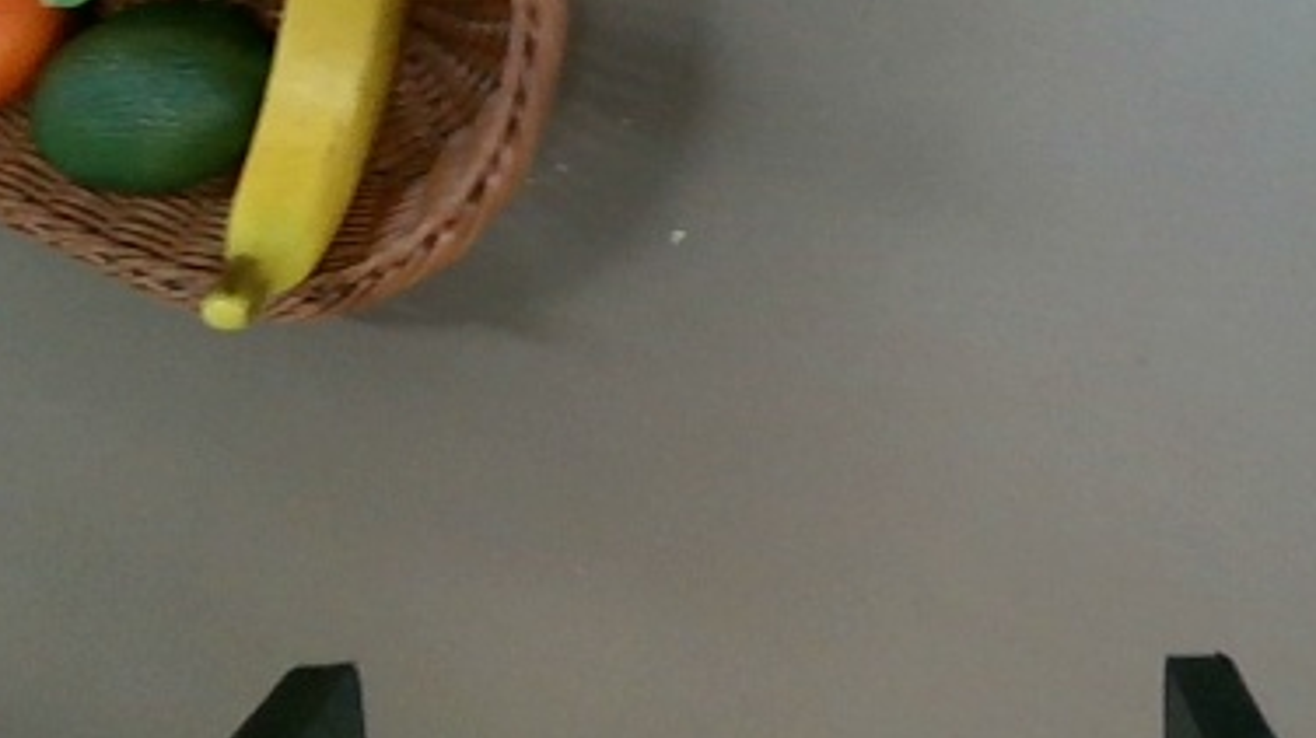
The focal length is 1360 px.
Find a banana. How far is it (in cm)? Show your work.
Pixel: (330, 33)
Edge pixels: (278, 33), (397, 61)
Span in the image = sqrt((397 - 278)**2 + (61 - 33)**2) = 122 px
Physical span ~ 4.0 cm
Distance from the camera = focal length * physical span / span in the image = 1360 * 4.0 / 122 = 44.6 cm
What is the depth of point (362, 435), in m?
0.56
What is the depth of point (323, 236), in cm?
46.6
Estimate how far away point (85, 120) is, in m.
0.46
